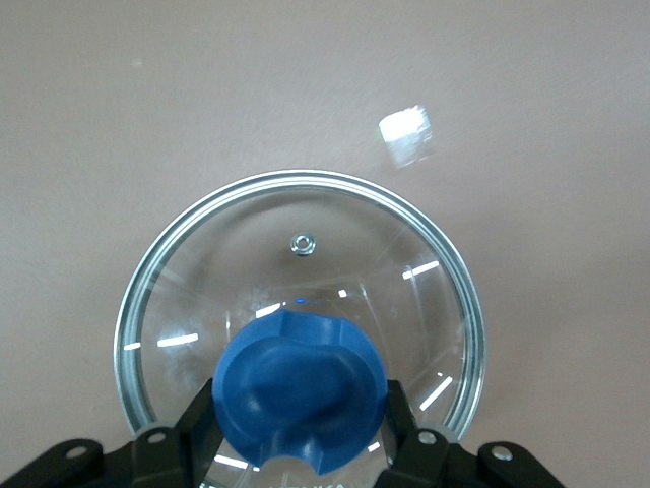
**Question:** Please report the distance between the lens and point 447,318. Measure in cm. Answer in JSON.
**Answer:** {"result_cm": 23.3}

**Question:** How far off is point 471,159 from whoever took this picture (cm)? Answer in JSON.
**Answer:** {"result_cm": 23.4}

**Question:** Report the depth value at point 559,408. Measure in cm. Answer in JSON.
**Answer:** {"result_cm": 25.2}

